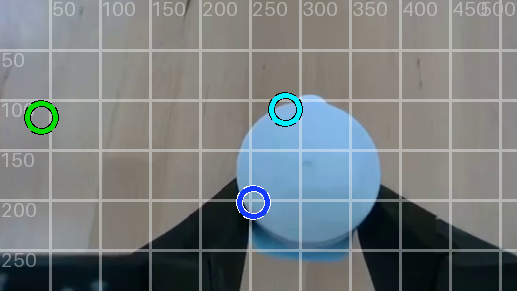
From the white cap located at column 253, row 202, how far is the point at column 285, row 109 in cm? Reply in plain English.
My estimate is 2.8 centimeters.
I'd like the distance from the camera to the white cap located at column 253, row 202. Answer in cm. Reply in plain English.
The white cap located at column 253, row 202 sits about 8.3 centimeters away.
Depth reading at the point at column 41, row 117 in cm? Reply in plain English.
It's 23.5 centimeters away.
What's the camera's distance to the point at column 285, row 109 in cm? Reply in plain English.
Maybe 9.0 centimeters.
